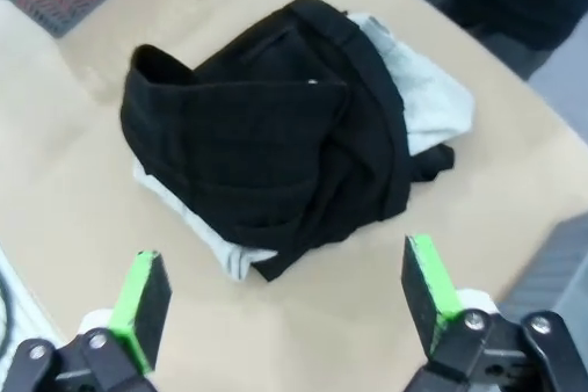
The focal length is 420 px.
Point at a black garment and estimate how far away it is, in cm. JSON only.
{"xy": [278, 138], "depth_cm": 29.7}
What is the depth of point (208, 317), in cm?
40.5
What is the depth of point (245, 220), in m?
0.32
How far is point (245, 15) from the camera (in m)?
0.50
